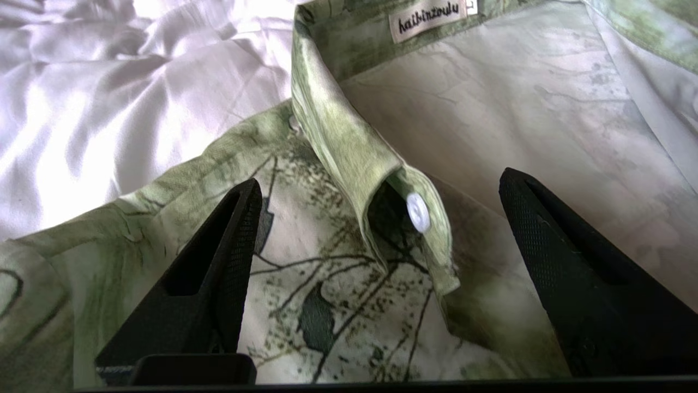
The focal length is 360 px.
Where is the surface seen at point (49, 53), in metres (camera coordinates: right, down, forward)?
(-0.190, -0.095, 0.224)

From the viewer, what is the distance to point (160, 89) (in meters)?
0.200

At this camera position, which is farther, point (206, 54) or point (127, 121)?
point (206, 54)

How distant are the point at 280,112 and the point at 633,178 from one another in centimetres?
16.9

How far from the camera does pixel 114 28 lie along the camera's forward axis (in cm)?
24.5

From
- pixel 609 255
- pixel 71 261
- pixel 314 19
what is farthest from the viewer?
pixel 314 19

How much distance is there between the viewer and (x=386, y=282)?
0.448 feet

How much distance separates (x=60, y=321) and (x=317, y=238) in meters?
0.085

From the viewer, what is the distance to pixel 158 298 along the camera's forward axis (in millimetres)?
82

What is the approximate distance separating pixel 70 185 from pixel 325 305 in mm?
134

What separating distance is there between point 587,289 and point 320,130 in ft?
0.331

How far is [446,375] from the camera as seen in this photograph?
0.121 metres

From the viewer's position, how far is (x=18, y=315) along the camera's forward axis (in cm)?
9.2

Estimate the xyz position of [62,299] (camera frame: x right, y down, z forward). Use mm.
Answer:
(-82, 28, 101)

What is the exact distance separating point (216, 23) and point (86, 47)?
3.28 inches

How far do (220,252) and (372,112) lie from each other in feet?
0.382

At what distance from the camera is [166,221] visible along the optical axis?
0.144 m

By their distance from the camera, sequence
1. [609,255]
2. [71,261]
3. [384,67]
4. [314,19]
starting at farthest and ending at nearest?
[384,67] → [314,19] → [71,261] → [609,255]

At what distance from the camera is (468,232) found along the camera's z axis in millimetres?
142

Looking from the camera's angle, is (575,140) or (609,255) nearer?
(609,255)

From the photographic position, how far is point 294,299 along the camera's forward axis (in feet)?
0.432

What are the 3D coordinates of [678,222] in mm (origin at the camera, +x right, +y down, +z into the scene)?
(136, 8, 144)

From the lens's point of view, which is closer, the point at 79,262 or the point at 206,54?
the point at 79,262
